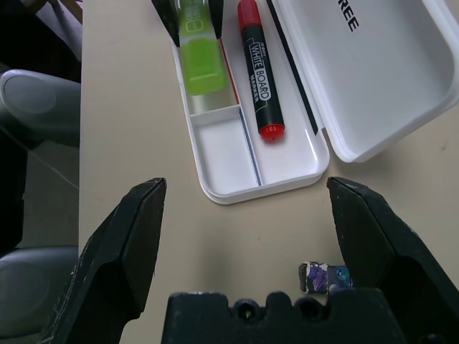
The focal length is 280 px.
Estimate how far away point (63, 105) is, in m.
0.383
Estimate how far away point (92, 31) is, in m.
0.240
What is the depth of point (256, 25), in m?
0.216
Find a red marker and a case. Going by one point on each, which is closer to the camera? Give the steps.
Red marker: pixel (270, 120), depth ≈ 19.0 cm
Case: pixel (366, 68), depth ≈ 15.4 cm
Depths: 15.4 < 19.0
Answer: case
